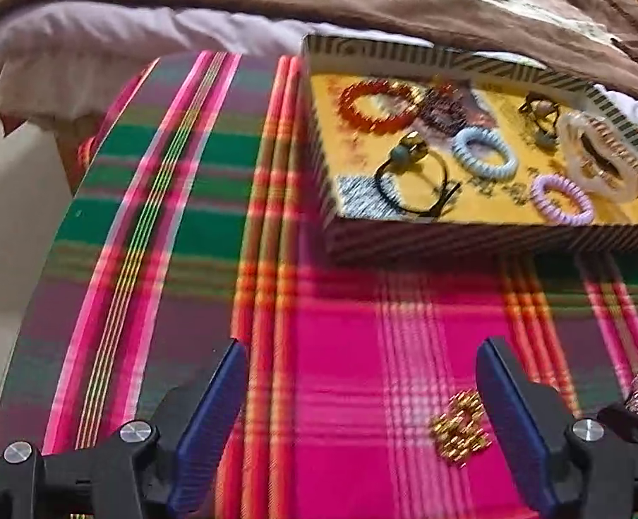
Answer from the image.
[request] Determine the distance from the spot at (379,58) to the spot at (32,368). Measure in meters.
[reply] around 0.359 meters
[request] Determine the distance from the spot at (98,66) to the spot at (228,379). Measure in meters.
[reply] around 0.575 meters
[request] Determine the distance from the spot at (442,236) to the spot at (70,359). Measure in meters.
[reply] around 0.191 meters
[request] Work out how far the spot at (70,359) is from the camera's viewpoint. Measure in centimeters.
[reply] around 17.1 centimeters
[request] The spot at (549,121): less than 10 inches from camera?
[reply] no
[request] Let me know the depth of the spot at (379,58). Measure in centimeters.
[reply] around 36.3 centimeters
